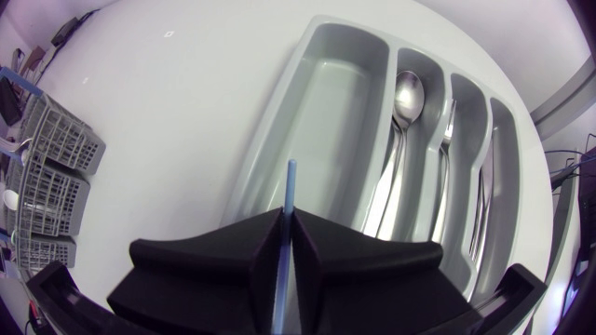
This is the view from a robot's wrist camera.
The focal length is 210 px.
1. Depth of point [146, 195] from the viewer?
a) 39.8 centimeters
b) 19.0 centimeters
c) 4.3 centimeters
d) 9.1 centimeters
b) 19.0 centimeters
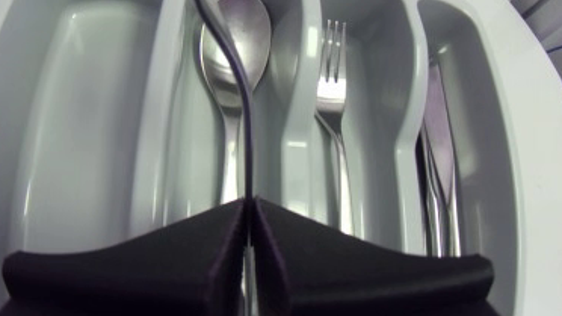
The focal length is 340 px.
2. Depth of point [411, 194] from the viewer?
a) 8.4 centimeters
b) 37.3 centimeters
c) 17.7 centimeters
c) 17.7 centimeters
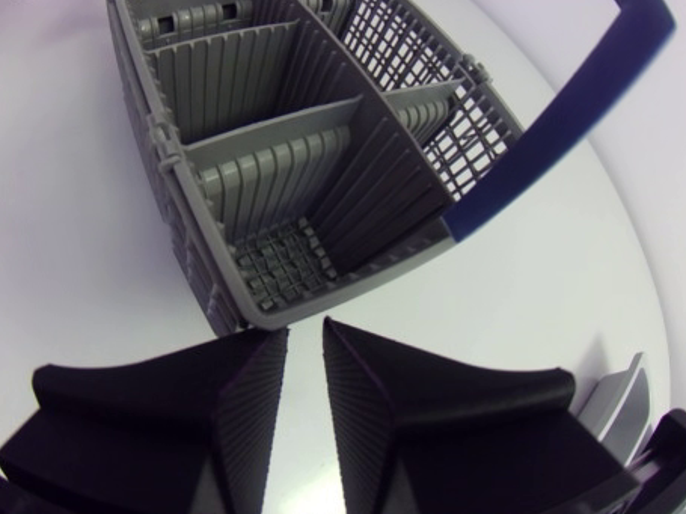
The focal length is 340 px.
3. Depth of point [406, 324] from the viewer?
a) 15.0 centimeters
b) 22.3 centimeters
b) 22.3 centimeters
